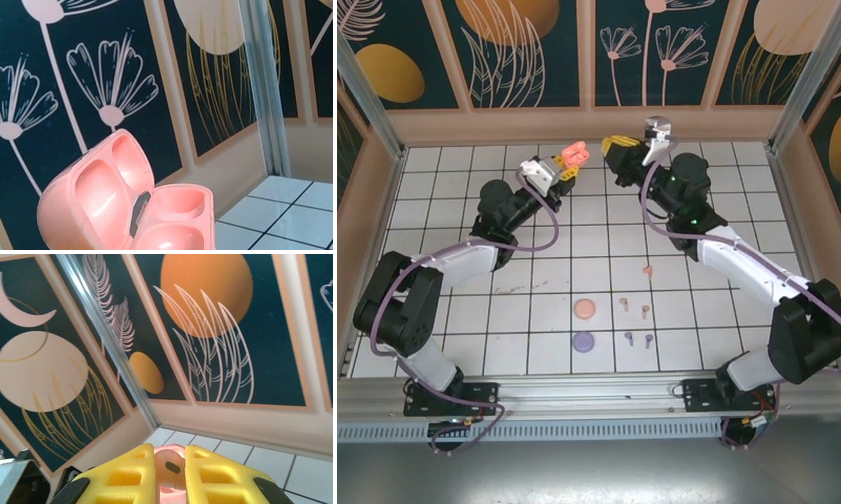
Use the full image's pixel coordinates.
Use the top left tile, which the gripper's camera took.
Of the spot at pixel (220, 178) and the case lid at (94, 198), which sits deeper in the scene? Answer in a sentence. Between the spot at pixel (220, 178) and the case lid at (94, 198), the greater distance from the camera belongs to the spot at pixel (220, 178).
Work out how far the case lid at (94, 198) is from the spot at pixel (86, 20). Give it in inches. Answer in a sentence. The straight-line distance between the case lid at (94, 198) and the spot at pixel (86, 20) is 17.8 inches.
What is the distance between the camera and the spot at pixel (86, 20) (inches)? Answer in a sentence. The range from the camera to the spot at pixel (86, 20) is 19.4 inches.
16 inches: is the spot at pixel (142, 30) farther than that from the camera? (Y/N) Y
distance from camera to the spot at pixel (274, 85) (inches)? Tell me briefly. The depth of the spot at pixel (274, 85) is 30.2 inches.
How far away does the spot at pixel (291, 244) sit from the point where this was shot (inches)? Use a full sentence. The camera's distance to the spot at pixel (291, 244) comes out to 20.9 inches.
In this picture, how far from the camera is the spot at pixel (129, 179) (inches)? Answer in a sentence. The spot at pixel (129, 179) lies at roughly 4.2 inches from the camera.
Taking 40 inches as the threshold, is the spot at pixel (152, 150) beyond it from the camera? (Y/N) N
